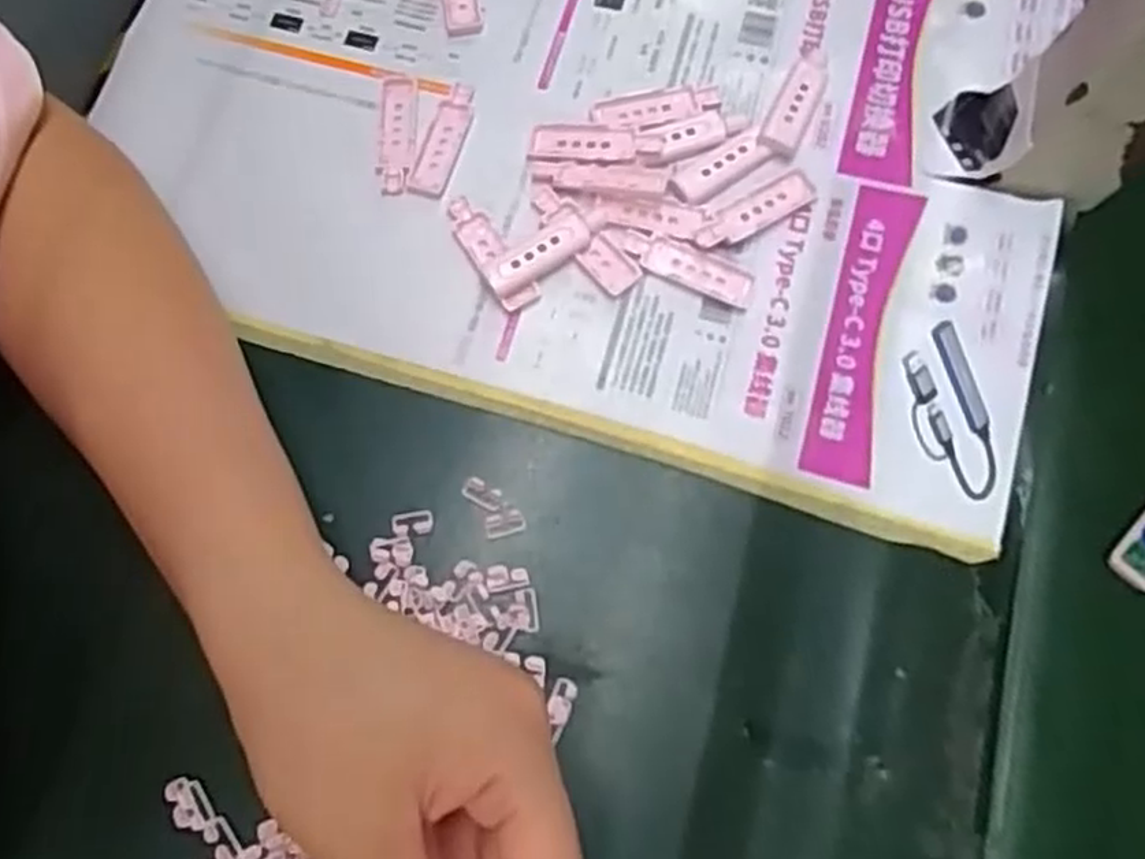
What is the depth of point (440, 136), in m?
0.393
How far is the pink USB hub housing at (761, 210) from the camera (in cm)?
37.1
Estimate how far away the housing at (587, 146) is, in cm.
39.0
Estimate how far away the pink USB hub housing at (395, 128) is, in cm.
39.8
